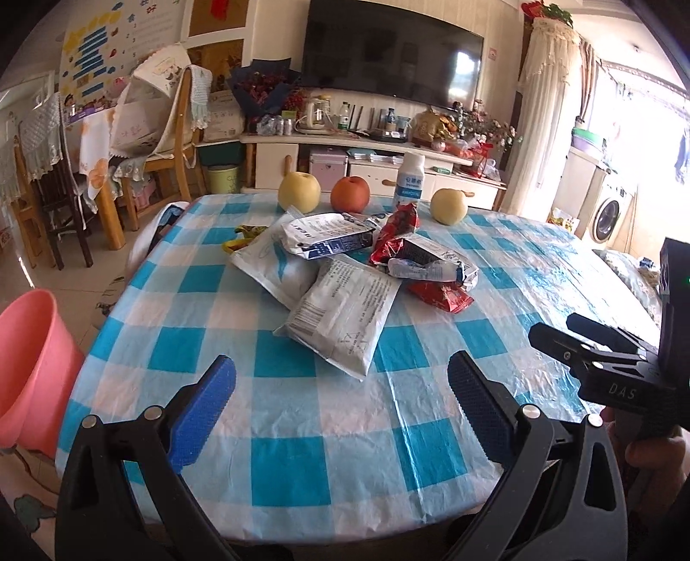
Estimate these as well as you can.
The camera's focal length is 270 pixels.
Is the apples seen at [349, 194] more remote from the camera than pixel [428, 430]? Yes
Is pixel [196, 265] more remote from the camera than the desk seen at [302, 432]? Yes
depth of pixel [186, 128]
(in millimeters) 1041 millimeters
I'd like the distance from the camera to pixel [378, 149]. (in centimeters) 139.5 centimeters
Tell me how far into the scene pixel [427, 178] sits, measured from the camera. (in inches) 59.1 inches
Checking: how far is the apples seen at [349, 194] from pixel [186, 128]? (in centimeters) 120.2 centimeters
